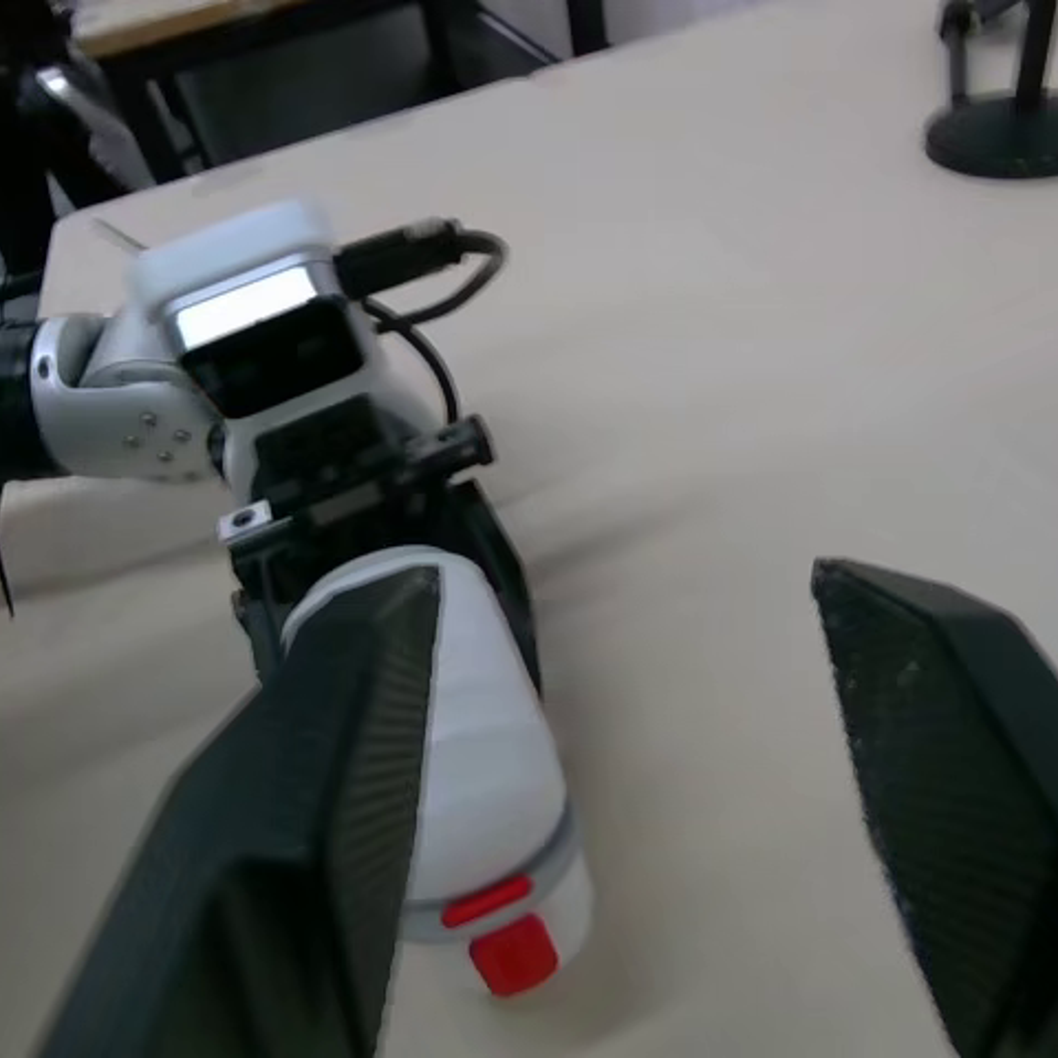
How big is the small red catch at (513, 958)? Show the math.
Physical size ~ 1.6 cm
Endpoints: (481, 974), (552, 940)
Size in the image = sqrt((552 - 481)**2 + (974 - 940)**2) = 79 px
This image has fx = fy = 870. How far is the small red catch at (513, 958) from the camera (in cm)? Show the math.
Depth = focal length * physical size / size in the image = 870 * 1.6 / 79 = 17.6 cm
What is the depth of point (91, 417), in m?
0.291
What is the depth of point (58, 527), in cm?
38.3
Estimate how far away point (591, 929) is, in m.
0.204
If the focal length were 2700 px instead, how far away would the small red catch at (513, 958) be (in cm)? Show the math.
Depth = focal length * physical size / size in the image = 2700 * 1.6 / 79 = 54.7 cm
